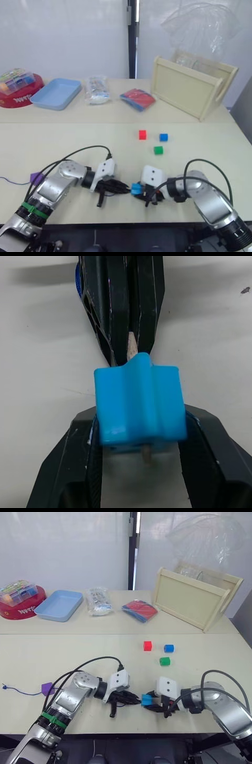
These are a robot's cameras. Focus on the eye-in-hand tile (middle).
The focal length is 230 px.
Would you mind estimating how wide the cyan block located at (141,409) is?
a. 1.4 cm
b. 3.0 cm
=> b. 3.0 cm
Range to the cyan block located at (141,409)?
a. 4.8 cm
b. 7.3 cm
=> b. 7.3 cm
